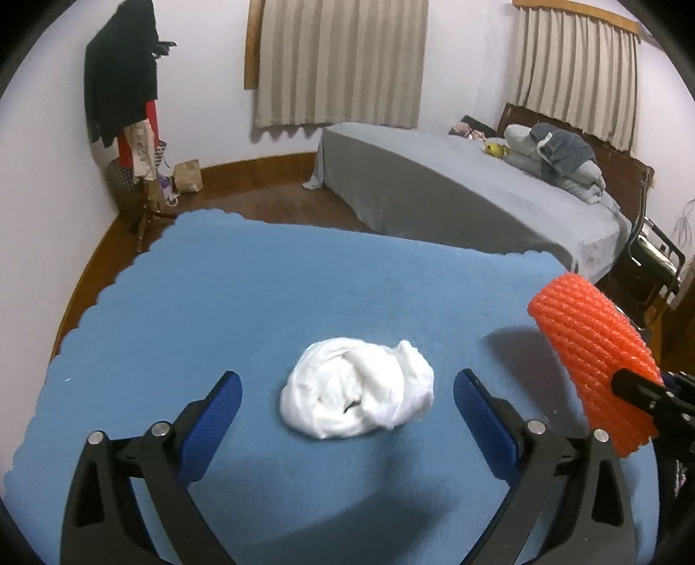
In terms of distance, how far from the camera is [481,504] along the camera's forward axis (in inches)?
3.99

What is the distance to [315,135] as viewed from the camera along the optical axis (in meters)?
1.995

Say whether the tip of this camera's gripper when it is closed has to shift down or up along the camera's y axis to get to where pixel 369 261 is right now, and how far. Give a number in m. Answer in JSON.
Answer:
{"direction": "up", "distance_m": 0.069}

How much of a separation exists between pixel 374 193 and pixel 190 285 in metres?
1.217

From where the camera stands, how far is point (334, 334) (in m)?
0.192

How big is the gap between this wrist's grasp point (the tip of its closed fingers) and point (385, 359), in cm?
1.9

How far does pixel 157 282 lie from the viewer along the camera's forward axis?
0.224 metres

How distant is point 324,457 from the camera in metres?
0.126

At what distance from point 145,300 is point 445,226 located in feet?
3.059

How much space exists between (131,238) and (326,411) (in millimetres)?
1708

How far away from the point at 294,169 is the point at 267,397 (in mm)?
2273

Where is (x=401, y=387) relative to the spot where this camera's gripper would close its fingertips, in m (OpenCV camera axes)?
(0.027, 0.011, -0.005)

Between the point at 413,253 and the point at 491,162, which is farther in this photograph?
the point at 491,162

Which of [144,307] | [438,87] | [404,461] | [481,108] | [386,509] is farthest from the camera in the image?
[481,108]

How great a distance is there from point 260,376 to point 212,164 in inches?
88.26

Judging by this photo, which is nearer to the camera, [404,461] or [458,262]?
[404,461]

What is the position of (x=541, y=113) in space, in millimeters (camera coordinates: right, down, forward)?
(1911, -1795, 1605)

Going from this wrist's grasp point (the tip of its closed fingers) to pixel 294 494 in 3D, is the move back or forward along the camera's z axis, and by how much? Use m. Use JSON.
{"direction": "back", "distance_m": 0.023}

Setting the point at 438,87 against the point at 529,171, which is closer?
the point at 529,171

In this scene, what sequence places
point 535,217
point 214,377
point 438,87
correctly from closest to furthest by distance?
1. point 214,377
2. point 535,217
3. point 438,87

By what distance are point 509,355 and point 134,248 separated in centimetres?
164.9

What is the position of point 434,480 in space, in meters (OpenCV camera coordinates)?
(0.048, 0.102, 0.116)

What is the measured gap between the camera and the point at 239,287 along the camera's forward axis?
224mm

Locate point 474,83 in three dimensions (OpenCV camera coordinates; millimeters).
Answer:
(1468, -2456, 2069)

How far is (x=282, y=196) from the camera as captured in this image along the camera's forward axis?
1701mm

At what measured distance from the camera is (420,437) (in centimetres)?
13.7

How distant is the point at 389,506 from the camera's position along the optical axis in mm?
105
